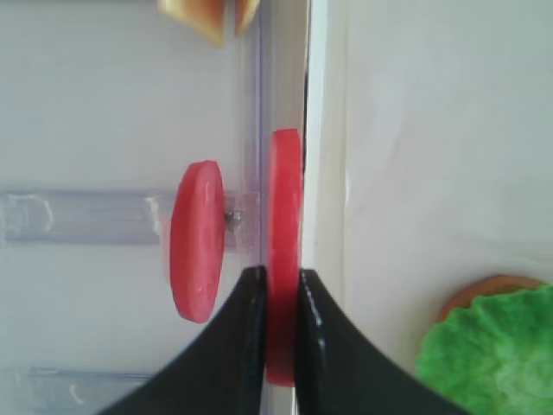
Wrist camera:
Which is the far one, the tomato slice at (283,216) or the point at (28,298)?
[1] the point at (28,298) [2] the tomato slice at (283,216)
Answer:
1
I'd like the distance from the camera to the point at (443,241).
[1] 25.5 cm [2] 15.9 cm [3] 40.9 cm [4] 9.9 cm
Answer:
1
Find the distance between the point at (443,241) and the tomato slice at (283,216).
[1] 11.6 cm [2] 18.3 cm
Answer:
2
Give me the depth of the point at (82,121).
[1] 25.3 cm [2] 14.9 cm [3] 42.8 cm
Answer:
1
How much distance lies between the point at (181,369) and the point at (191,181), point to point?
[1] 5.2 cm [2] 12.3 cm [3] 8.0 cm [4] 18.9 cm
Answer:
2
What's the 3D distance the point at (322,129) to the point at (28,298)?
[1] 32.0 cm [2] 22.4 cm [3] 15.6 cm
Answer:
2
